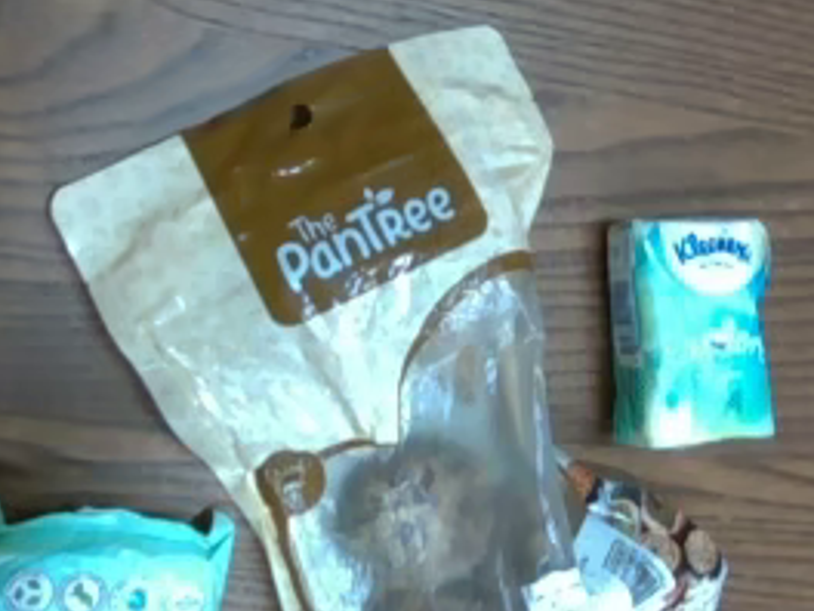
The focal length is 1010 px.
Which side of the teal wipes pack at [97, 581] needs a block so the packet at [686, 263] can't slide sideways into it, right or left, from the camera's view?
right
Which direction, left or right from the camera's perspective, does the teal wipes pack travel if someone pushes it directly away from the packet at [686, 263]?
left
